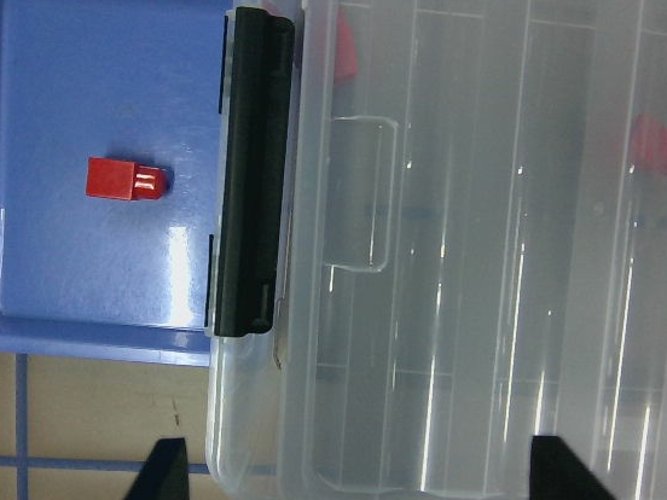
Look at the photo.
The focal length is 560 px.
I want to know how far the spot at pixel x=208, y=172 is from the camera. 470 mm
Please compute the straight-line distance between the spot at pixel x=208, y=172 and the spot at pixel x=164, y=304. 121 mm
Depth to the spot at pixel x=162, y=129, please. 465 mm
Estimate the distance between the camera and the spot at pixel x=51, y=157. 463 mm
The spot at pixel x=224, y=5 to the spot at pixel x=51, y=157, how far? 193 mm
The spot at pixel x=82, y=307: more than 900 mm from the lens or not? no
